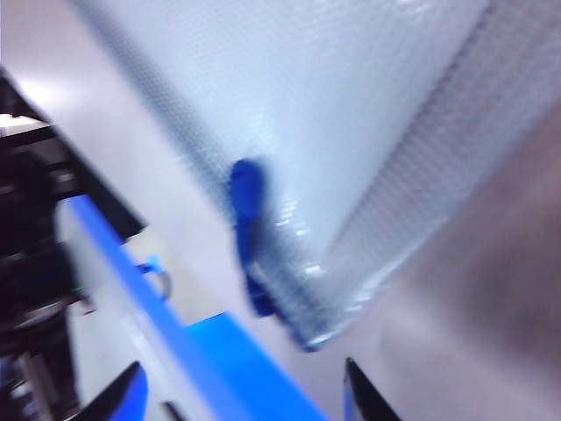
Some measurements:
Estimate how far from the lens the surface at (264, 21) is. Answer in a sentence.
In this image, the depth of the surface at (264, 21) is roughly 5.0 inches.
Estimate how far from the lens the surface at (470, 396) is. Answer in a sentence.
In this image, the depth of the surface at (470, 396) is roughly 4.2 inches.
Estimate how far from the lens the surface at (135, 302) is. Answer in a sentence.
In this image, the depth of the surface at (135, 302) is roughly 13.6 inches.
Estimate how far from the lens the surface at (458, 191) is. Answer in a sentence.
In this image, the depth of the surface at (458, 191) is roughly 3.6 inches.
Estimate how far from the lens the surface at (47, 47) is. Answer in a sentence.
In this image, the depth of the surface at (47, 47) is roughly 12.8 inches.
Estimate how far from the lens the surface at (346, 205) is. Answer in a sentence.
In this image, the depth of the surface at (346, 205) is roughly 4.7 inches.
